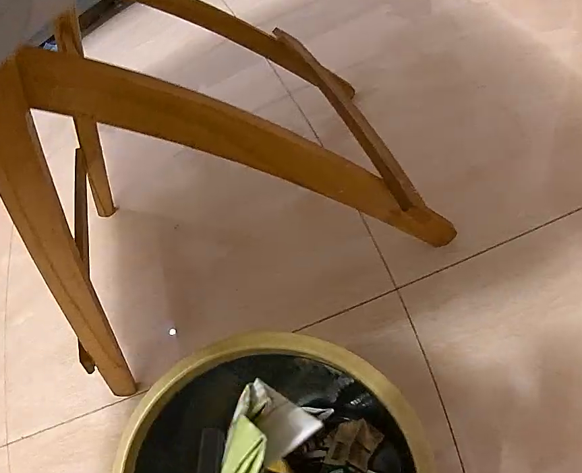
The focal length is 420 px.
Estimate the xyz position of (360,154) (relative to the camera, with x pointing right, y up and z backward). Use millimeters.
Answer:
(109, 130, -634)

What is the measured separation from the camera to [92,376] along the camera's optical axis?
0.594m

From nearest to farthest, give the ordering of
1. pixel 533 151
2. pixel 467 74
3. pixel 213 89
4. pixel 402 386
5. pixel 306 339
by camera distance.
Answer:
pixel 306 339 → pixel 402 386 → pixel 533 151 → pixel 467 74 → pixel 213 89

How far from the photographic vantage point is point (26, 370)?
0.657m

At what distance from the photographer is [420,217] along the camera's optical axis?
0.426m

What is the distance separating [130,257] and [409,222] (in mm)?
484

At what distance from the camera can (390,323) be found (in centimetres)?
49.1

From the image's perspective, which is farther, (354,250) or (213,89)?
(213,89)

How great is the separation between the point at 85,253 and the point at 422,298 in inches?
17.90

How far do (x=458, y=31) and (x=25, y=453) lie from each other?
117.4cm

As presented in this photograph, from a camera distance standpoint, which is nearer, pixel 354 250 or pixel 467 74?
pixel 354 250

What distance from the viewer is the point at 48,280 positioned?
29.9 cm

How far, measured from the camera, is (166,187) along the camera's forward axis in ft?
2.452

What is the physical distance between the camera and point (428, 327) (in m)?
0.474

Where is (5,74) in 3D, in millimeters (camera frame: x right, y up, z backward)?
(-145, 99, -173)

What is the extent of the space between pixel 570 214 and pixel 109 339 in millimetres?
613

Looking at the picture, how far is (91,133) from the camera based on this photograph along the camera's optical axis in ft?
1.983

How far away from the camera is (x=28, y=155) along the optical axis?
216 millimetres

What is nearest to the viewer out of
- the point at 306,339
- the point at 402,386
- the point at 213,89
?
the point at 306,339

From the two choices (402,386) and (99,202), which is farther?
(99,202)

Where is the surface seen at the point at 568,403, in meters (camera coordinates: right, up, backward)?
(0.333, -0.165, -0.373)

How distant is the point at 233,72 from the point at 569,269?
29.14 inches

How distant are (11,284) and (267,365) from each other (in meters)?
0.810
